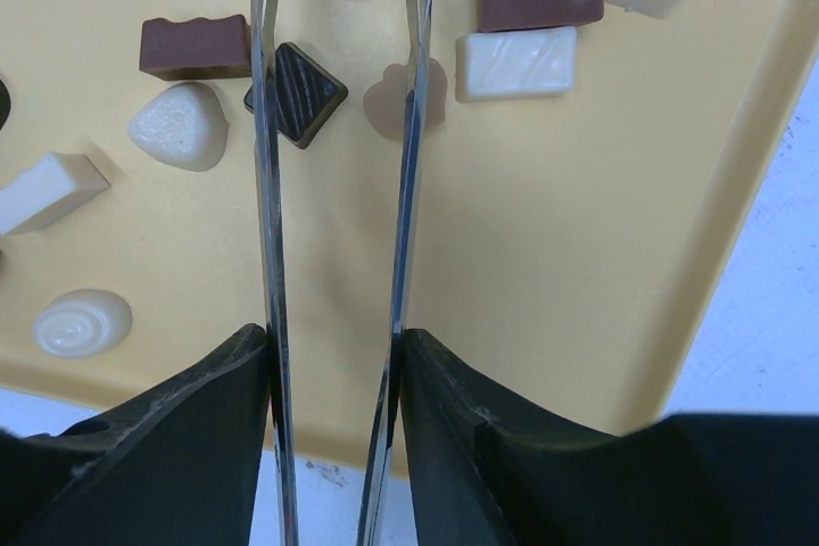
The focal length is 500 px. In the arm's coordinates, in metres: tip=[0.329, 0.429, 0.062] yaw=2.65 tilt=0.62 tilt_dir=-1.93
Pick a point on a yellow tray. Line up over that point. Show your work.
Yellow tray: pixel (589, 187)
Where the gripper would land: (344, 291)
Error right in the picture ≈ 0.086 m
Error up in the picture ≈ 0.041 m
Picture right, in the arm's axes = (cos(yaw), sin(yaw)) = (cos(2.65), sin(2.65)) = (-0.882, 0.472)
Picture up, in the arm's axes = (-sin(yaw), cos(yaw)) = (-0.472, -0.882)
Move = error right × picture right + error up × picture up = 0.086 × (-0.882, 0.472) + 0.041 × (-0.472, -0.882) = (-0.095, 0.004) m
New position = tip + move = (0.329, 0.429) + (-0.095, 0.004) = (0.234, 0.433) m
Distance to move = √((-0.095)² + 0.004²) = 0.095 m
Lined up to begin with (within 0.02 m)? 0.095 ≥ 0.02, so no
